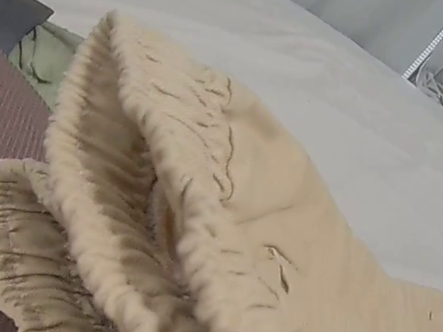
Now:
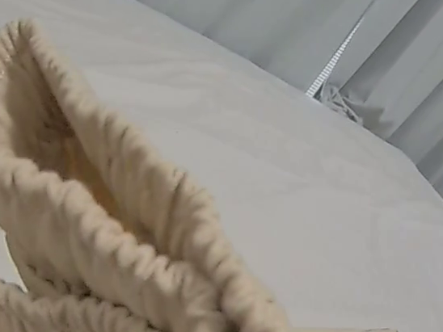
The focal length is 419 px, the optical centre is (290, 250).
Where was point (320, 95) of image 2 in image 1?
[415, 80]
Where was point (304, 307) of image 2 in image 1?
[425, 270]
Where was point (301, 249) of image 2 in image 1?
[418, 220]
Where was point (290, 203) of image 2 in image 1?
[405, 178]
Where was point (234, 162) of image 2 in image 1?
[356, 134]
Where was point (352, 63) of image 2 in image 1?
out of view
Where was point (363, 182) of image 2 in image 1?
out of view
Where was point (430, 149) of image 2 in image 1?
out of view
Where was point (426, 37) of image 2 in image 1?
out of view
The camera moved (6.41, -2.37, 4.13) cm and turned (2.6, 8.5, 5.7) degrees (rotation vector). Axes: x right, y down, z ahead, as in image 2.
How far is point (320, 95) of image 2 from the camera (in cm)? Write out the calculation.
Match in image 1: (415, 80)
Lens distortion: too large to triangulate
Estimated depth: about 138.9 cm
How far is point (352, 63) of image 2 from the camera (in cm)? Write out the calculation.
Match in image 1: out of view, so can't triangulate
Estimated depth: about 133.8 cm
